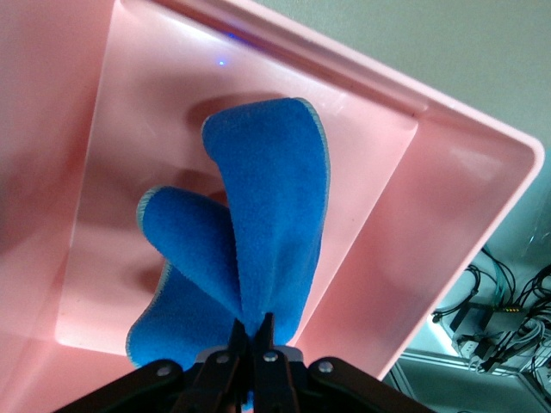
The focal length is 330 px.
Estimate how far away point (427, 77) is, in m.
0.23
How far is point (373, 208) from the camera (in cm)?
27.5
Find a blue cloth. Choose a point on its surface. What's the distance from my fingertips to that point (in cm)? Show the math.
Where the fingertips would meet: pixel (255, 329), depth ≈ 16.4 cm
Blue cloth: pixel (242, 261), depth ≈ 14.6 cm
Ahead = object depth - fingertip depth = 14.6 - 16.4 = -1.8 cm
Right of the fingertips ≈ -0.5 cm
Down from the fingertips ≈ -3.6 cm
Total distance = √(ahead² + right² + down²) = √((-1.8)² + (-0.5)² + (-3.6)²) = 4.1 cm
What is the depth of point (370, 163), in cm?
25.7
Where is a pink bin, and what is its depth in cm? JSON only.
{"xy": [429, 172], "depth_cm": 22.5}
